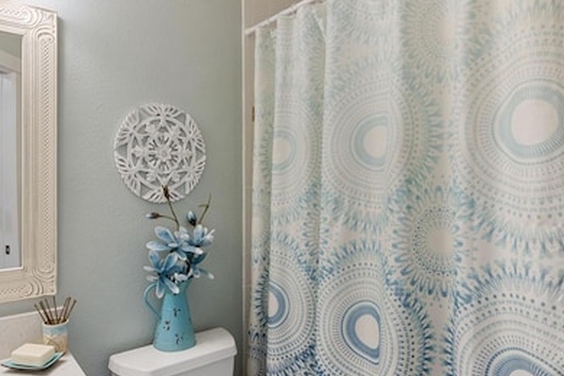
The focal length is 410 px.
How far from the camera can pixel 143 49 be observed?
1.47 m

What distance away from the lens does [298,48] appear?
1.56 m

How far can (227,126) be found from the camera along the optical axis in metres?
1.75

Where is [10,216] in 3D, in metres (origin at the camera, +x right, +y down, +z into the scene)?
(-0.83, 0.08, 1.15)

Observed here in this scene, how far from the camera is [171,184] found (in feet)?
5.08

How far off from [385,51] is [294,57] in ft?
1.29

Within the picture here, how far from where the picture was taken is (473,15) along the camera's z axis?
1094 mm

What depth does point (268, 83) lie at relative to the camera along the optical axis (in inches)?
68.1

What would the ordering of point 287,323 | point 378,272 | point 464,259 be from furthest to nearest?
point 287,323 > point 378,272 > point 464,259

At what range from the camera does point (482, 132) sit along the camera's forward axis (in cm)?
109

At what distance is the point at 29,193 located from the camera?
3.89ft

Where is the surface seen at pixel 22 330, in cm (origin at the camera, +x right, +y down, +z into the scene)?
(-80, 44, 116)

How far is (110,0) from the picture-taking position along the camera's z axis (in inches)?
54.4

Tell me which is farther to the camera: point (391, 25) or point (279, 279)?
point (279, 279)

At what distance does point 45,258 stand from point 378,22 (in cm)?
128

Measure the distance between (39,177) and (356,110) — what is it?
1030mm

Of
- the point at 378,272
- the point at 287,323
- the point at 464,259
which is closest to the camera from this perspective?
the point at 464,259

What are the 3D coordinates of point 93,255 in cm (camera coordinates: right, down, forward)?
(-66, 23, 134)

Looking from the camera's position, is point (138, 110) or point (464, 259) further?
point (138, 110)

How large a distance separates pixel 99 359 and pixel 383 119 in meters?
1.24

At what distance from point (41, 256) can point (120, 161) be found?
1.36 feet

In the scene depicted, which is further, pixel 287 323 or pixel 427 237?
pixel 287 323

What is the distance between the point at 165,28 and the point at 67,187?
2.33 ft
